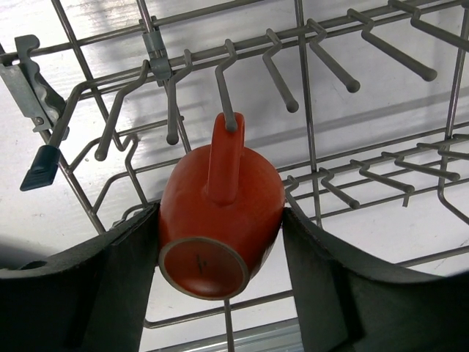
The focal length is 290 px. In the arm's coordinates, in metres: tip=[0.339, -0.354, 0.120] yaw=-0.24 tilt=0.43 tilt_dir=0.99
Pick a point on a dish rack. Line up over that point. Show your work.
Dish rack: pixel (38, 100)
Where the gripper would land: (222, 211)
Gap right in the image ≈ -0.084 m
Gap up in the image ≈ 0.055 m
Image right, in the arm's axes = (cos(yaw), sin(yaw)) = (cos(-0.24), sin(-0.24)) = (0.971, -0.238)
Image up, in the arm's axes = (-sin(yaw), cos(yaw)) = (0.238, 0.971)
Move = gap right × image right + gap up × image up = -0.084 × (0.971, -0.238) + 0.055 × (0.238, 0.971) = (-0.068, 0.073) m
Goal = tip + move = (0.339, -0.354) + (-0.068, 0.073) = (0.271, -0.281) m
Distance to move = √((-0.068)² + 0.073²) = 0.100 m
Lined up already (within 0.02 m)? 0.100 ≥ 0.02, so no
